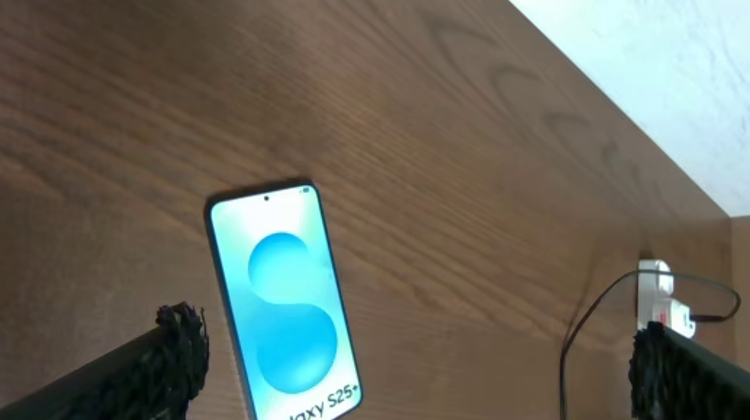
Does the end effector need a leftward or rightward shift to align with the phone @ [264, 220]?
left
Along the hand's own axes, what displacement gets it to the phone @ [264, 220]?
9.6 cm left, 7.8 cm down, 18.3 cm forward
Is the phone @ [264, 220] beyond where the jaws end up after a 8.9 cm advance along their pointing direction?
yes
